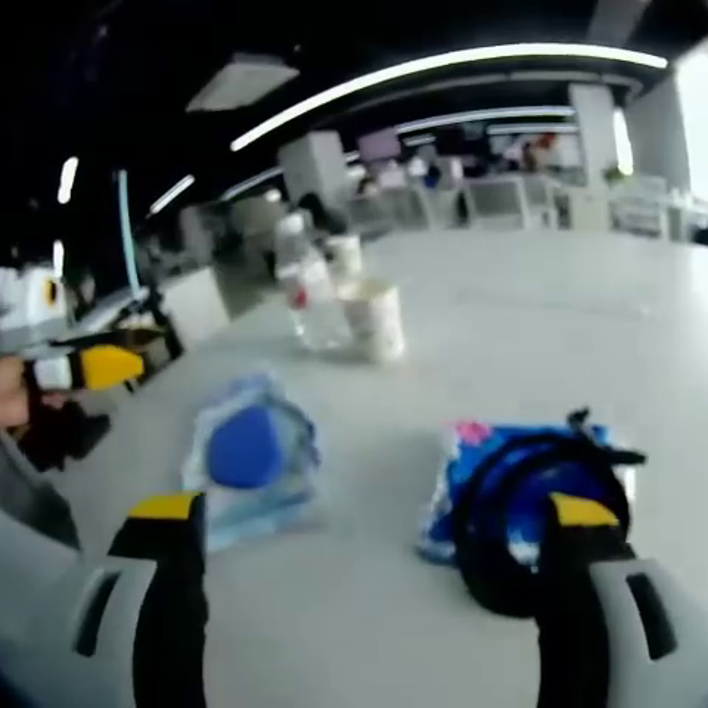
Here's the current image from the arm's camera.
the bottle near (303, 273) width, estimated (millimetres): 57
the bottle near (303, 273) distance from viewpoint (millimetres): 352
